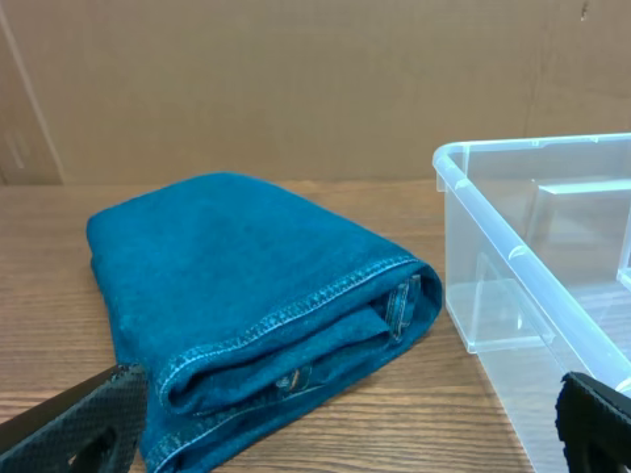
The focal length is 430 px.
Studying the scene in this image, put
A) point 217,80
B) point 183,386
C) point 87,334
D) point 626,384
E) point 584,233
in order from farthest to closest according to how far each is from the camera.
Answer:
point 217,80
point 87,334
point 584,233
point 183,386
point 626,384

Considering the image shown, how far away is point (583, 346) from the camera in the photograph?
14.6cm

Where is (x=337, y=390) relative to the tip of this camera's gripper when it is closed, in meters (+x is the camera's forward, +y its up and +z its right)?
(0.192, -0.070, 0.008)

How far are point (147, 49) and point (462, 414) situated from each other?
54.9cm

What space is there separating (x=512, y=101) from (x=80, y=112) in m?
0.582

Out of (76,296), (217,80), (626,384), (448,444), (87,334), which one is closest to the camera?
(626,384)

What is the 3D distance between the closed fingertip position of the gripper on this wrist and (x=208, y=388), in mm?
163

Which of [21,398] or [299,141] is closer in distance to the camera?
[21,398]

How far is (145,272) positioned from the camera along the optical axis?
0.345 metres

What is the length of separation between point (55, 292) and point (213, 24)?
0.355 m

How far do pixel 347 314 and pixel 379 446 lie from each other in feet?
0.269

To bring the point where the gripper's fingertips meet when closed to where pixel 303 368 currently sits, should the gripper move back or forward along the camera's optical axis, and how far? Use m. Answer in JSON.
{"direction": "forward", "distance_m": 0.166}

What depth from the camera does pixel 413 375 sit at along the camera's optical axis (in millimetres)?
301

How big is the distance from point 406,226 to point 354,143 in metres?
0.165

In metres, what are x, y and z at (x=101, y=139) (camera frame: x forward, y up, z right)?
(0.622, 0.135, -0.297)

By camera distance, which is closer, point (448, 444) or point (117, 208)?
point (448, 444)

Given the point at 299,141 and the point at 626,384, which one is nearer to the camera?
the point at 626,384

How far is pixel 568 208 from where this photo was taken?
330 mm

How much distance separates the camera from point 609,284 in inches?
14.37

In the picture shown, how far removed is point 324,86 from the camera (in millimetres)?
559

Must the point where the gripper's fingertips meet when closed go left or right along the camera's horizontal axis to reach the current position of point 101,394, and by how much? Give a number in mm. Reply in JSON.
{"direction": "left", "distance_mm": 47}

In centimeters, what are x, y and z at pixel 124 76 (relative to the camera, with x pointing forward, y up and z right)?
(57.6, 20.8, -24.8)

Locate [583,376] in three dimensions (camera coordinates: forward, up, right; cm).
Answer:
(8.4, -2.9, 5.6)

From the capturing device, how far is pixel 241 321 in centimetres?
27.1

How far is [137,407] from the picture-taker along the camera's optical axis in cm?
9.6

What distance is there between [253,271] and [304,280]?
0.049 meters

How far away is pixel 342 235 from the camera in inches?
13.56
